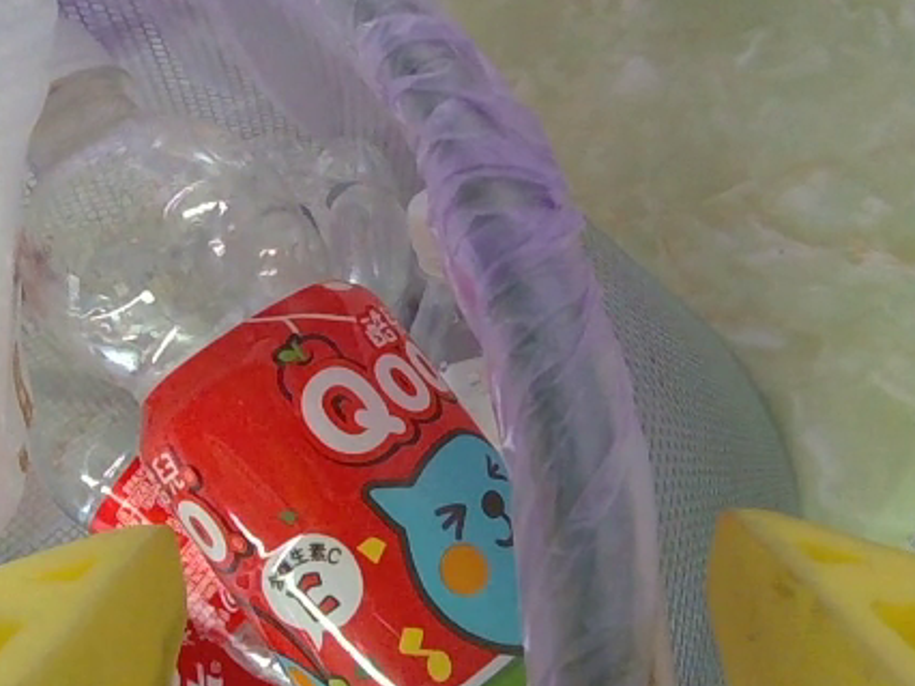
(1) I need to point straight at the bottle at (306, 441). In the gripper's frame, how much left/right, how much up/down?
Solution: left: 0.024 metres; down: 0.028 metres
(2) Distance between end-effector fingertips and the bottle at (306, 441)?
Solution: 0.065 metres
